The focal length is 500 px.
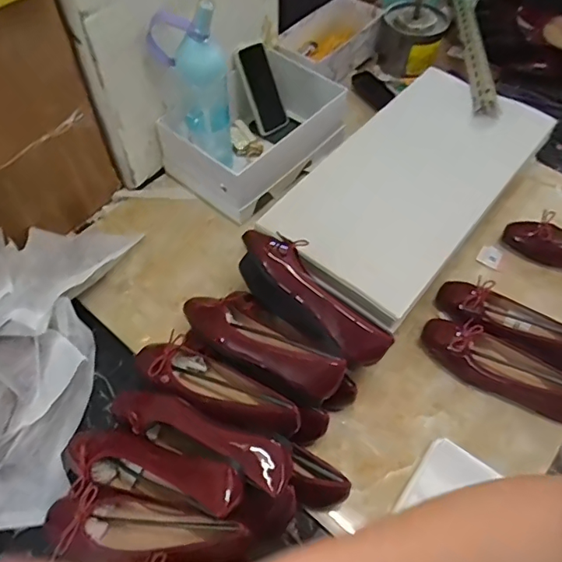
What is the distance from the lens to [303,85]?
0.934 m

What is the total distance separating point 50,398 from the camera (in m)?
0.653

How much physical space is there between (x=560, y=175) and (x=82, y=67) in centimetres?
85.5

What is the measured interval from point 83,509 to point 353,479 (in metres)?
0.340

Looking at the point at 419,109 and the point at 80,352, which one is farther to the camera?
the point at 419,109

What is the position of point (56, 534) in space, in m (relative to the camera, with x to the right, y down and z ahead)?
(-0.264, 0.298, 0.586)

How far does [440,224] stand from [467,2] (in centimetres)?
57.2

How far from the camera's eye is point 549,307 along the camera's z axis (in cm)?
81.8

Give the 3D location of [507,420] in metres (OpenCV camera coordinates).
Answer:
(0.326, 0.201, 0.716)

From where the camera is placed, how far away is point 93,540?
55.4 cm

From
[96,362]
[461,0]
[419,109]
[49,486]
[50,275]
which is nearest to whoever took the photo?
[49,486]

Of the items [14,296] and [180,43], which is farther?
[180,43]

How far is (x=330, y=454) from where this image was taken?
0.684 meters

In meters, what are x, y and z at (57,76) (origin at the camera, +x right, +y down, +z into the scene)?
(-0.324, -0.296, 0.723)

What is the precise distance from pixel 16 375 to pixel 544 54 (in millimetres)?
1131

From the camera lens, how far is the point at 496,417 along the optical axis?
2.354 ft

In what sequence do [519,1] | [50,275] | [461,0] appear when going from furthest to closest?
[461,0], [519,1], [50,275]

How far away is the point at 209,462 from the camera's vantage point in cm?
59.4

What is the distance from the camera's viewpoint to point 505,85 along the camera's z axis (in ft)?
3.577

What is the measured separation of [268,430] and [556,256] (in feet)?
1.846

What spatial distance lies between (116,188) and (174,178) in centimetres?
11.3

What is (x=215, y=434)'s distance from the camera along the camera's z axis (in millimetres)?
608

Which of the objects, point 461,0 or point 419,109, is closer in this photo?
point 419,109
